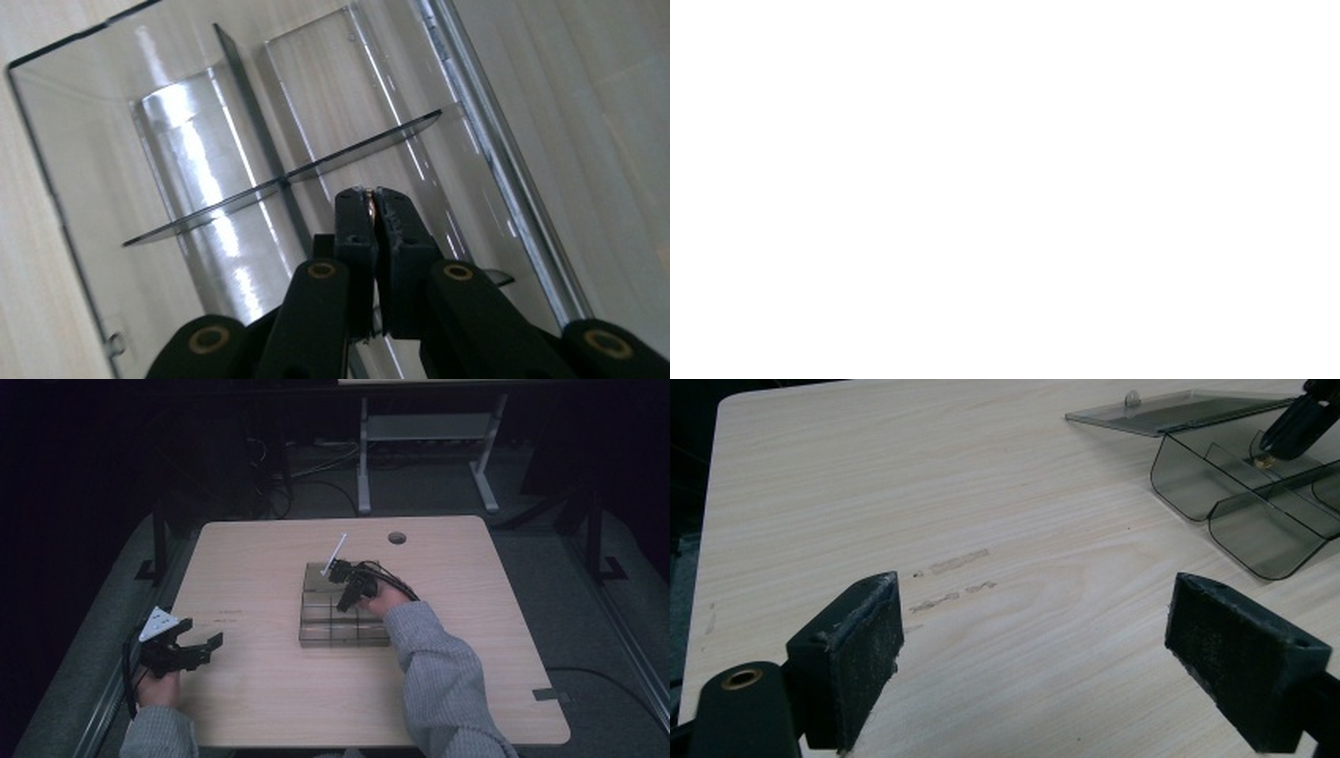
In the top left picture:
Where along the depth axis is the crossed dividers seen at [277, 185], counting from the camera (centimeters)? 13.6 centimeters
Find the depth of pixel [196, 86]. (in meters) 0.147 meters
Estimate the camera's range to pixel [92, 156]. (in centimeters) 15.1 centimeters
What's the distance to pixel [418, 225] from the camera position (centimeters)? 8.2 centimeters
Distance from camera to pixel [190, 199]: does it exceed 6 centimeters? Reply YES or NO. YES
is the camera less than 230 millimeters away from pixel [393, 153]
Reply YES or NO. YES
